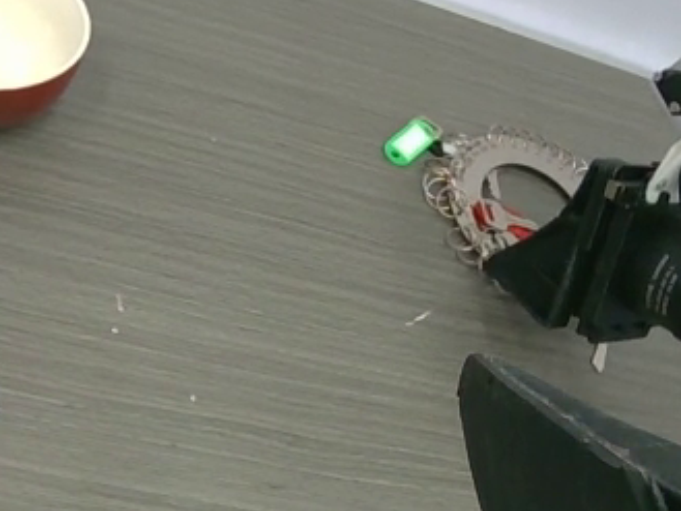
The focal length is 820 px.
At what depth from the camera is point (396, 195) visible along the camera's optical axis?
566 mm

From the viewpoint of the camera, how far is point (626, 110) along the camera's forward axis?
73.4cm

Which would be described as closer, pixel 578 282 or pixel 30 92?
pixel 30 92

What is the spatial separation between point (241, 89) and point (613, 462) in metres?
0.501

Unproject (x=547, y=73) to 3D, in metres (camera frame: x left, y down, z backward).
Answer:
(-0.175, -0.156, -0.723)

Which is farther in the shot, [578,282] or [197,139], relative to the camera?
[197,139]

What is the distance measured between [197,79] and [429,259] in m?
0.200

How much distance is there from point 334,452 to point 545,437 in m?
0.335

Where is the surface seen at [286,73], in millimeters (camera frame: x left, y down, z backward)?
(40, -132, -593)

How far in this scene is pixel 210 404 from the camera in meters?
0.422

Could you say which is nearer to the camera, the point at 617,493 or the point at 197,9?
the point at 617,493

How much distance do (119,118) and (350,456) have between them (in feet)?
0.830

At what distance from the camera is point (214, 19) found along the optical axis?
59.7cm

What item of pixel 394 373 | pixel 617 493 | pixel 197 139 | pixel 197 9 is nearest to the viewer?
pixel 617 493

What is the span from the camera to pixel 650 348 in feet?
1.894

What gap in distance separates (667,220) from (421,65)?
0.923ft

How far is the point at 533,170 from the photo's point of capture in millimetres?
639

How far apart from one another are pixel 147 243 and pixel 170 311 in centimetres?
4.6

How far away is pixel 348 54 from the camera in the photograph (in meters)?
0.633

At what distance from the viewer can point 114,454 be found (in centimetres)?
38.7

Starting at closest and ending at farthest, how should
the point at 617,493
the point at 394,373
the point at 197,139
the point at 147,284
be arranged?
the point at 617,493 → the point at 147,284 → the point at 394,373 → the point at 197,139

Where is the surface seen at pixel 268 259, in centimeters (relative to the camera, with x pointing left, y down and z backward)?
(4.4, 0.3, -49.1)

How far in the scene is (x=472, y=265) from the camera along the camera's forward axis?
21.88 inches
